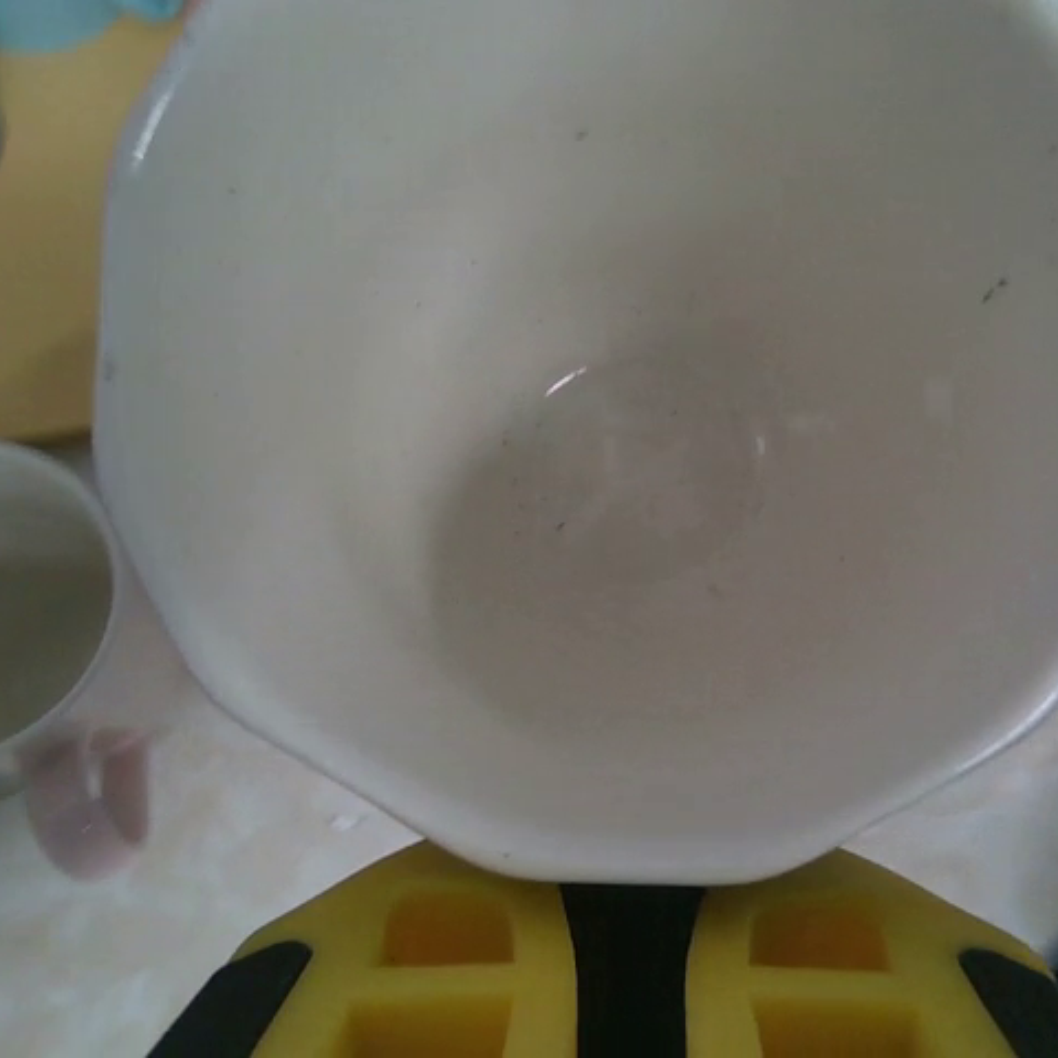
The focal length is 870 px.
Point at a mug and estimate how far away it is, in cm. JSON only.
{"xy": [51, 638], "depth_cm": 29.3}
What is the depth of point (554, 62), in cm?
8.5
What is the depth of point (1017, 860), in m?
0.341
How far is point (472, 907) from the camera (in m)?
0.071
